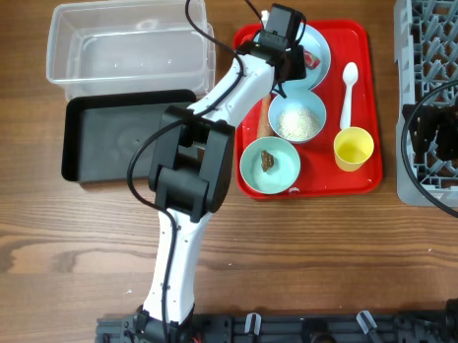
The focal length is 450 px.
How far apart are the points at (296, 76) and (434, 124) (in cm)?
37.9
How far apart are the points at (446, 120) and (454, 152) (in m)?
0.050
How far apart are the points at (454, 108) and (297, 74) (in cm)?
38.6
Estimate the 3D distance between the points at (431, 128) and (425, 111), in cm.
2.5
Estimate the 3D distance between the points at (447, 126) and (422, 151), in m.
0.053
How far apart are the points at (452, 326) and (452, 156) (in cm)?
28.3
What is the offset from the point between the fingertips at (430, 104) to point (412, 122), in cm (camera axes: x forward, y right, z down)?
-3.5, -3.7, 3.0
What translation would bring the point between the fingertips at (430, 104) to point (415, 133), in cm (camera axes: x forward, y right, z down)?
-4.7, -3.6, 4.6
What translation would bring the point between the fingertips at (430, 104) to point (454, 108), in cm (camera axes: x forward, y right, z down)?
-8.9, 0.4, 1.7
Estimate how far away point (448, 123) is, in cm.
56.7
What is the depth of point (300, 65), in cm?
88.7
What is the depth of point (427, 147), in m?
0.609
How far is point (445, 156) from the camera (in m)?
0.591
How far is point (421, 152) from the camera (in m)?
0.608
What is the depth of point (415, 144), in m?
0.608
